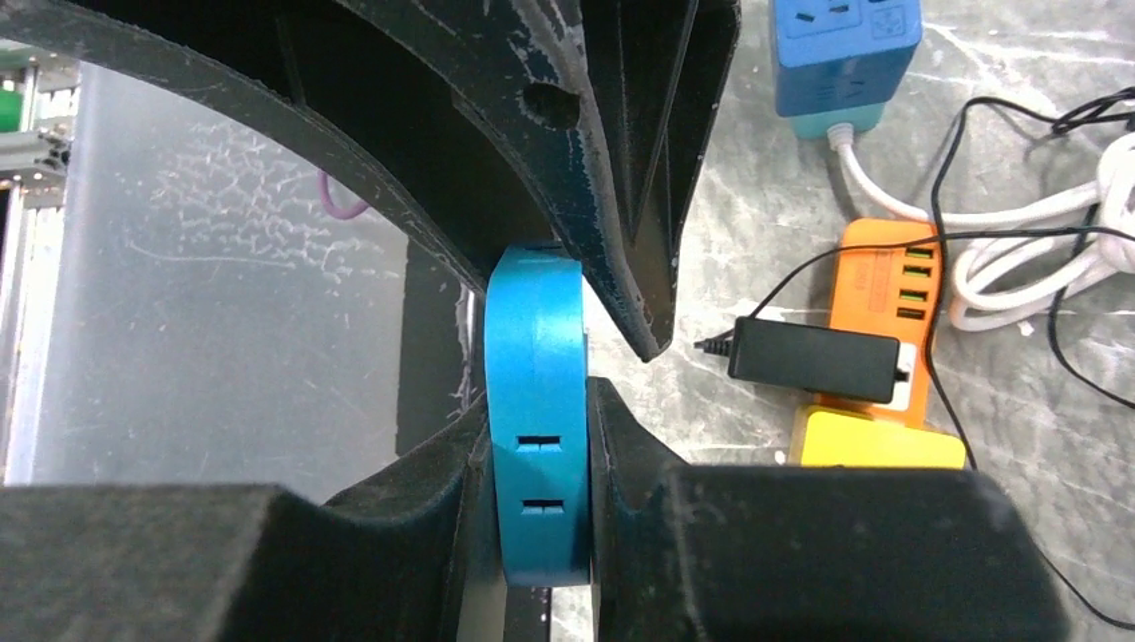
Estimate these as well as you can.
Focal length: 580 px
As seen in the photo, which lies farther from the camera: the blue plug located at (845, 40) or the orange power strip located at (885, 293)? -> orange power strip
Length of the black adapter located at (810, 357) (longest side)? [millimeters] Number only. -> 72
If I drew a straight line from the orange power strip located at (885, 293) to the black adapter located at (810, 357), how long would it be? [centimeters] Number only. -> 6.8
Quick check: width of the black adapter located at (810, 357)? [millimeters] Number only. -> 29
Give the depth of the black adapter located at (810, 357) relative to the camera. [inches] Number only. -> 10.3
